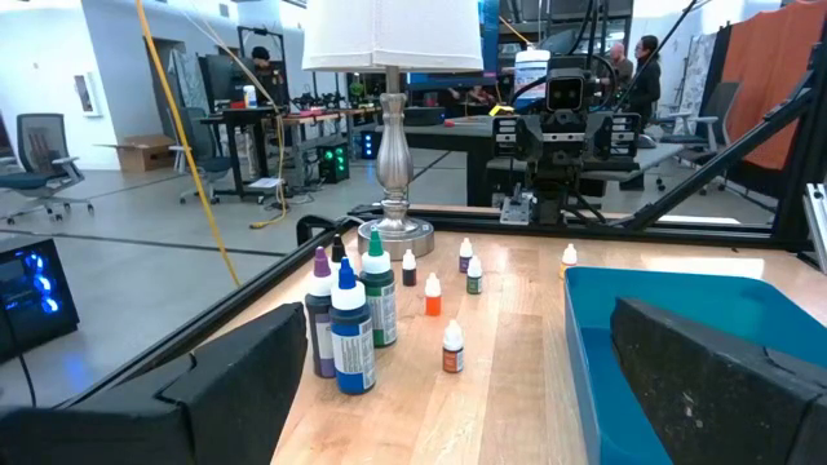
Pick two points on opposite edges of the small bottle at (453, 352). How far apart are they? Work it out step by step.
Actual size ≈ 4.8 cm
Edges: (453, 319), (453, 372)
Size in the image = 372 - 319 = 53 px
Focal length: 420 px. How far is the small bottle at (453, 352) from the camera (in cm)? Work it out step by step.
Depth = focal length · actual size / size in the image = 420 · 4.8 / 53 = 38.0 cm
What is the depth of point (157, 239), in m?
3.118
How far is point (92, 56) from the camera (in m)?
4.669
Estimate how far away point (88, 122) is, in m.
4.911
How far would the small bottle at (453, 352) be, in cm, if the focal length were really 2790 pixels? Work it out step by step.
Depth = focal length · actual size / size in the image = 2790 · 4.8 / 53 = 252.7 cm
